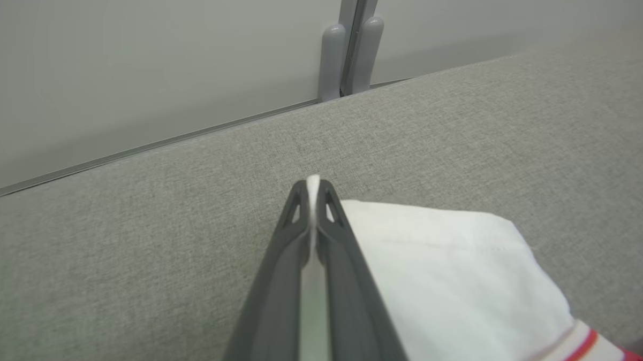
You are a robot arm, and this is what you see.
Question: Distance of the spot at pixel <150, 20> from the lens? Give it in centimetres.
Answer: It's roughly 29.9 centimetres from the lens.

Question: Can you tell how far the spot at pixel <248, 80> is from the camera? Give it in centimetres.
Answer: Roughly 42.4 centimetres from the viewpoint.

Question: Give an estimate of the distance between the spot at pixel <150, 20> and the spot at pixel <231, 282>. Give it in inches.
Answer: The distance is about 13.4 inches.

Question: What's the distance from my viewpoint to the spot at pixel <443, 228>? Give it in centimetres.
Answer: Roughly 13.1 centimetres from the viewpoint.

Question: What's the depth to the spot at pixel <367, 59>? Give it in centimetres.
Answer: That's 45.0 centimetres.

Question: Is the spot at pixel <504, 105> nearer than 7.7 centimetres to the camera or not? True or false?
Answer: false

